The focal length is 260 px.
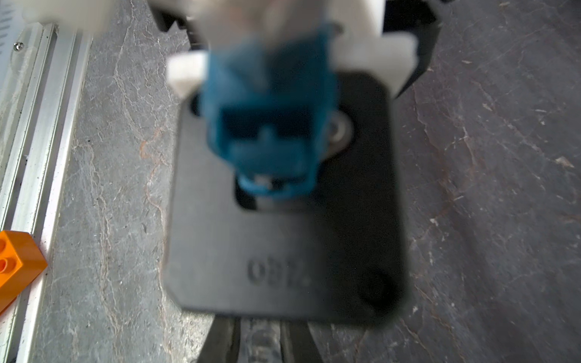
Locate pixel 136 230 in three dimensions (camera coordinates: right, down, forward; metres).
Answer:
(-0.108, 0.032, 0.169)

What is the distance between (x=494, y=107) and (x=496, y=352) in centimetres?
12.8

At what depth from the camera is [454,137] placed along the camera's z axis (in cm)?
17.1

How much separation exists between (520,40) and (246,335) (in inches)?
9.36

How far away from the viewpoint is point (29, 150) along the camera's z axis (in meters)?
0.193

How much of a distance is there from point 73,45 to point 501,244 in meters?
0.364

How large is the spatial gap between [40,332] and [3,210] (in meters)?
0.100

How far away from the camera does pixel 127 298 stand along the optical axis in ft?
0.517

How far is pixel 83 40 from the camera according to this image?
218 mm

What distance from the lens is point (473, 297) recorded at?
149 millimetres

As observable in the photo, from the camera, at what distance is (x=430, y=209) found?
0.161 meters

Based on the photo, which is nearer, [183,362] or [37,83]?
[183,362]

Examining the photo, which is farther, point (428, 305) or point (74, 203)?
point (74, 203)

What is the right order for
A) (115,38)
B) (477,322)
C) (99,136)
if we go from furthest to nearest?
1. (115,38)
2. (99,136)
3. (477,322)

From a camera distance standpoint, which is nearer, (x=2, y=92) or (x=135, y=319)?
(x=135, y=319)

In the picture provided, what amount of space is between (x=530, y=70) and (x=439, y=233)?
119mm

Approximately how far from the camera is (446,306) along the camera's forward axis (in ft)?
0.488

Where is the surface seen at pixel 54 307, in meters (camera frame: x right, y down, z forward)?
(-0.158, 0.080, 0.159)

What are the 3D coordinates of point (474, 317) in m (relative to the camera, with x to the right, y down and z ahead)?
(0.092, 0.064, 0.147)

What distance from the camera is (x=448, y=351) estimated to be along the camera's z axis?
14.4 cm

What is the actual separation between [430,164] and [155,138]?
0.191 m

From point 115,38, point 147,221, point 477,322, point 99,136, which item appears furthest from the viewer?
point 115,38

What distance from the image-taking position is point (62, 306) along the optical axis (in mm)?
159
